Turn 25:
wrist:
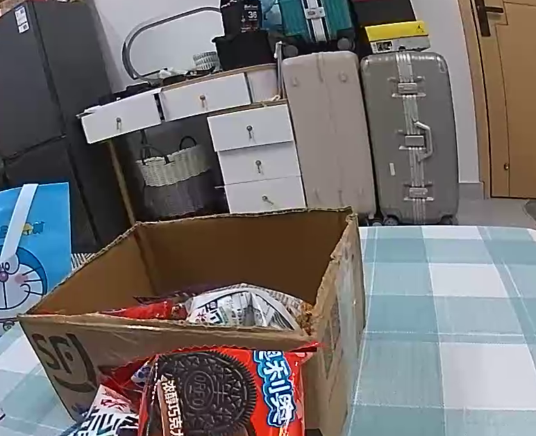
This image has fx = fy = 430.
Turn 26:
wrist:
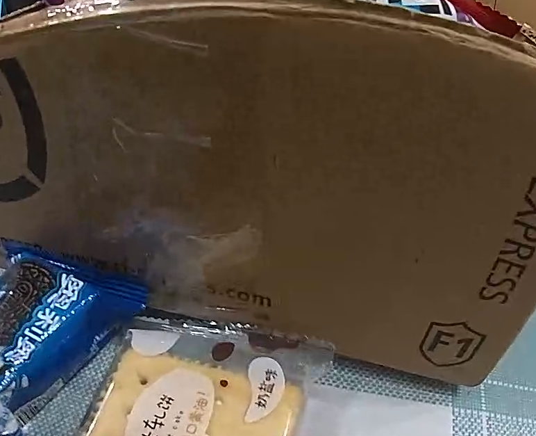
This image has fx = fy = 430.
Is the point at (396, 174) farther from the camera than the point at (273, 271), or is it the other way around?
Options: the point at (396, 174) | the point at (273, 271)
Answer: the point at (273, 271)
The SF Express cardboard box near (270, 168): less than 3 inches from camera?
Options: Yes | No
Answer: No
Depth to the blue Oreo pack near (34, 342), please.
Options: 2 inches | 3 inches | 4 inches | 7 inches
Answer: 4 inches
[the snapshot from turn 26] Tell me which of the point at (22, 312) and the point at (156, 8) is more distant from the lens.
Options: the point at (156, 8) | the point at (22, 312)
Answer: the point at (22, 312)
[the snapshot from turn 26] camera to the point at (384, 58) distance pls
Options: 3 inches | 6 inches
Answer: 3 inches
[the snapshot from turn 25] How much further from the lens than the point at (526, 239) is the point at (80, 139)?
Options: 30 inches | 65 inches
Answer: 65 inches
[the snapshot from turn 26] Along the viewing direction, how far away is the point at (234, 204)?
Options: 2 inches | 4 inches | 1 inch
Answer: 4 inches
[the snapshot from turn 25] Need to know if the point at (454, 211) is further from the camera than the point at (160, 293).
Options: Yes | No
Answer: Yes
